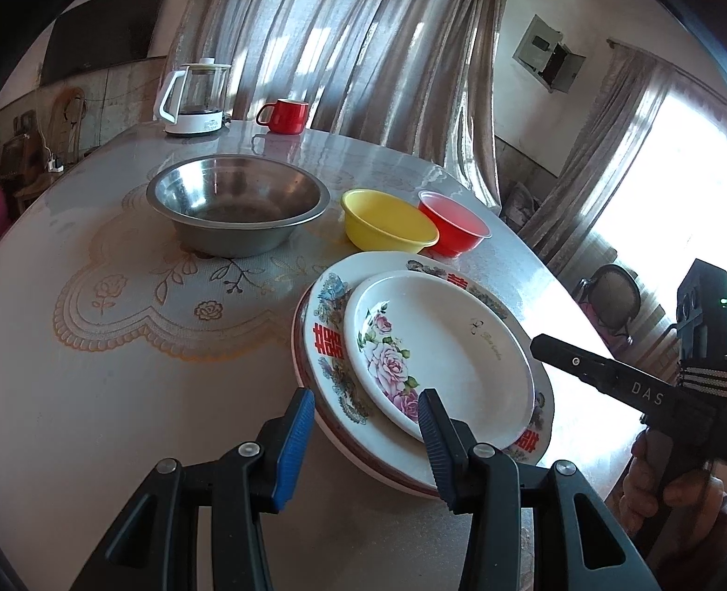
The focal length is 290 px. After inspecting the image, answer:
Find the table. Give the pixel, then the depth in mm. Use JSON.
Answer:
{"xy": [133, 413], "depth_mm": 115}

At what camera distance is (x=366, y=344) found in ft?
0.592

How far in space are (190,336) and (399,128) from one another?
6.078 feet

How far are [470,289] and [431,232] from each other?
102mm

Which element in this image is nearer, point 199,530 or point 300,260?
point 199,530

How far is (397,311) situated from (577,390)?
0.896 ft

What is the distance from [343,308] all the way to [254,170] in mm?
204

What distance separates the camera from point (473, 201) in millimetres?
701

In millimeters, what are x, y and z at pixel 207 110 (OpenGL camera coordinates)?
(-327, 403, -448)

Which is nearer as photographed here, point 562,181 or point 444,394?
point 444,394

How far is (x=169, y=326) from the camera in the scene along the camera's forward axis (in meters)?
0.166

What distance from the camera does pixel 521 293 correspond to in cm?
39.3

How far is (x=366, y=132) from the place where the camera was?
1661 millimetres

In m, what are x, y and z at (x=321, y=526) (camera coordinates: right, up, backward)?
(-0.022, -0.119, -0.112)

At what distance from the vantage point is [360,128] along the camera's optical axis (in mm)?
1666

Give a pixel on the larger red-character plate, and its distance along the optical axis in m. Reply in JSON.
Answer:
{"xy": [329, 321], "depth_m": 0.167}

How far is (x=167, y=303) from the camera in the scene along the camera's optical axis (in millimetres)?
177

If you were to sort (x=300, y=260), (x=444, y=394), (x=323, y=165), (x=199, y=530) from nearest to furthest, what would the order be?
(x=199, y=530) < (x=444, y=394) < (x=300, y=260) < (x=323, y=165)

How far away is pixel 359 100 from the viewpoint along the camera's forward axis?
1.528 metres
